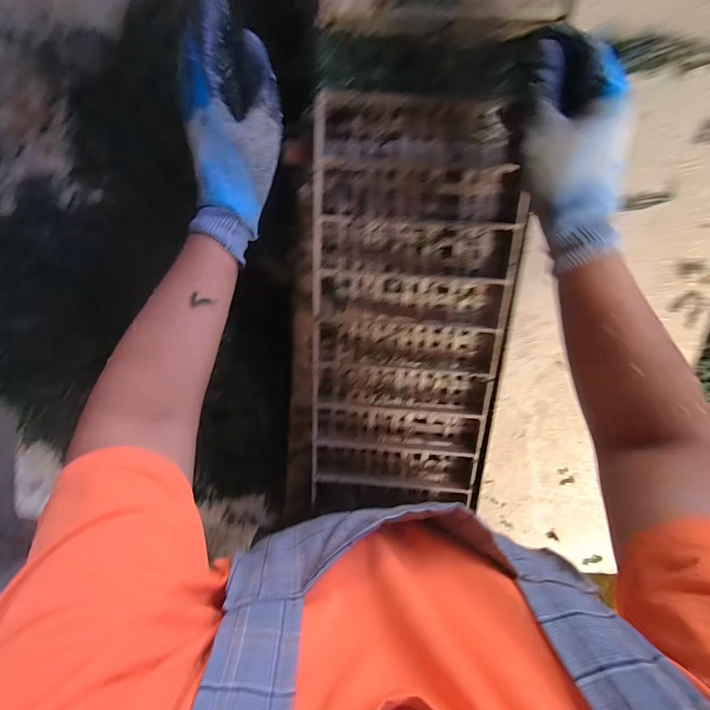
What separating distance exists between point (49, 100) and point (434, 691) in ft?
2.805

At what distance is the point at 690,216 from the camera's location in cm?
38.7

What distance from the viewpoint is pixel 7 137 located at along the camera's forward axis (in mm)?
549

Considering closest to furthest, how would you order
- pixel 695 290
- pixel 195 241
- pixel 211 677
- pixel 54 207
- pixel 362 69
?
pixel 211 677 < pixel 195 241 < pixel 362 69 < pixel 695 290 < pixel 54 207

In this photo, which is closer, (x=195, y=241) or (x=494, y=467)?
(x=195, y=241)

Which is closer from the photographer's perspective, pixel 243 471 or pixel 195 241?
pixel 195 241

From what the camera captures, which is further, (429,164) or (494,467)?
(494,467)

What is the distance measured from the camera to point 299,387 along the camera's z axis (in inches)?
20.50

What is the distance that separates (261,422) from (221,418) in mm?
58

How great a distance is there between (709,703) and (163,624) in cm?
24.0

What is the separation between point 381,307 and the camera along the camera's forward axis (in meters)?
0.455

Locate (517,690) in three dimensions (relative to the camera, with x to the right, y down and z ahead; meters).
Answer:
(0.076, 0.157, 0.165)

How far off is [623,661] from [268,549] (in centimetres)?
21.0

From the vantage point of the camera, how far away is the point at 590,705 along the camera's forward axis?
0.156 metres

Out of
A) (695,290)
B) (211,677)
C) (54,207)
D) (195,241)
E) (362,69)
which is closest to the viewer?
(211,677)

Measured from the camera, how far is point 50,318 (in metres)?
0.474

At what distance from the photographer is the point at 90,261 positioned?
20.99 inches

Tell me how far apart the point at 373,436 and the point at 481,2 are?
0.492 metres

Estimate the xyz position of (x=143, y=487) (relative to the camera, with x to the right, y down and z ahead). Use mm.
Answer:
(-130, 81, 216)

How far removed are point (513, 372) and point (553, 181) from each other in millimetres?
234

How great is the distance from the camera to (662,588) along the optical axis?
19.3 centimetres

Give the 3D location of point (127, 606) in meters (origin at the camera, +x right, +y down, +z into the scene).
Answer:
(-0.108, 0.120, 0.168)

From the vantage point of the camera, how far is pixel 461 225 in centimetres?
41.4
